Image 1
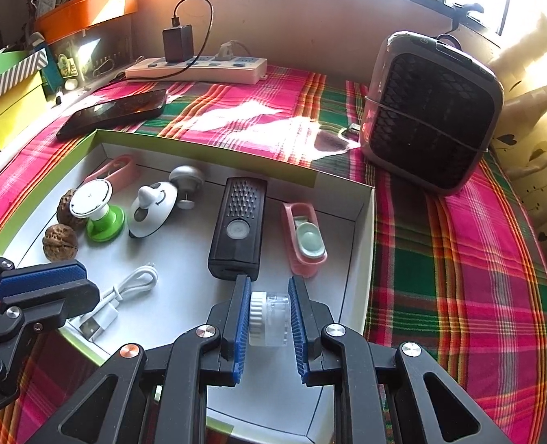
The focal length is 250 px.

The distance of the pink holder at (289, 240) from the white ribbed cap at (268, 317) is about 54 mm.
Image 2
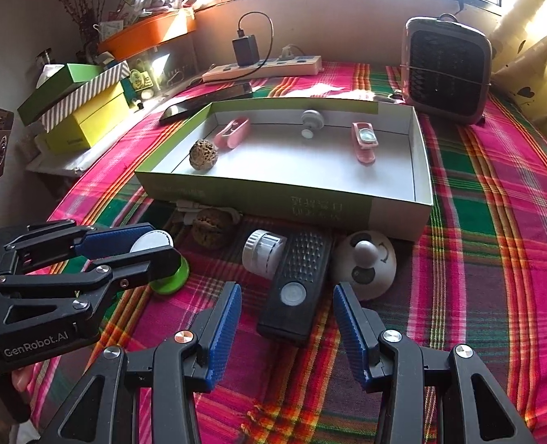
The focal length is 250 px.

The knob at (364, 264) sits 126 mm from the camera.
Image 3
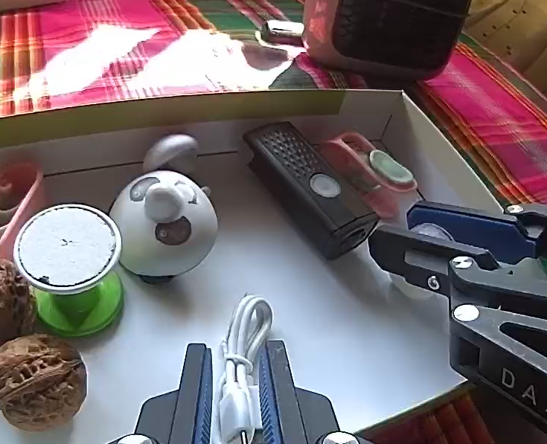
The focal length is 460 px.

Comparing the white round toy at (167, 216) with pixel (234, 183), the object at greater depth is pixel (234, 183).
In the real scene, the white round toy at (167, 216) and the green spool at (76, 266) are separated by 42 mm, point to point.
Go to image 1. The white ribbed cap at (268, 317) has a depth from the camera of 99 mm.
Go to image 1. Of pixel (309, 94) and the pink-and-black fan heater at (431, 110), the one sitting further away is pixel (309, 94).
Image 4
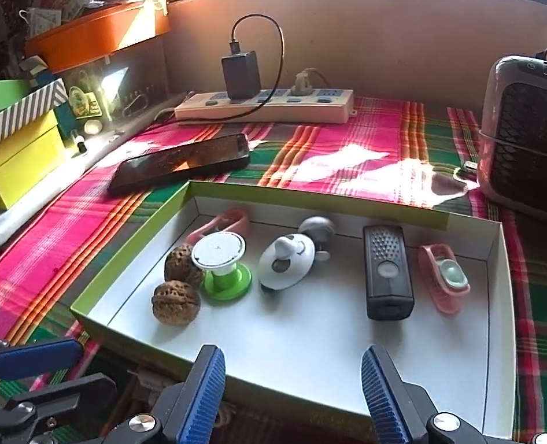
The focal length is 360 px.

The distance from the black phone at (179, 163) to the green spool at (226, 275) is 194 mm.
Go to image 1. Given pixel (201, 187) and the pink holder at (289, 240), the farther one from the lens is pixel (201, 187).
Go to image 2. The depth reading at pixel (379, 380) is 61 mm.
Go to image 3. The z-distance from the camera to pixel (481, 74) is 389 mm.
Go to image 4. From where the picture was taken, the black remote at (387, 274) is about 193 mm away.
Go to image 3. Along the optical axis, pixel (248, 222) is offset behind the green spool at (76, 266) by 69 mm.
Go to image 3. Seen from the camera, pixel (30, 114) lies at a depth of 158 mm.
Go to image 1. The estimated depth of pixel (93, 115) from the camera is 245 mm.
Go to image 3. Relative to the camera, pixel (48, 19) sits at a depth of 285 mm.
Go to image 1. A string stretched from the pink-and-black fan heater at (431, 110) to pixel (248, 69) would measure 260 mm.
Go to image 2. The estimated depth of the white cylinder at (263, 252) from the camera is 139 mm.
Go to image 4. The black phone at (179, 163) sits 372 mm from the camera.
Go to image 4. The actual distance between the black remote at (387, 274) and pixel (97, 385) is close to 162 mm.
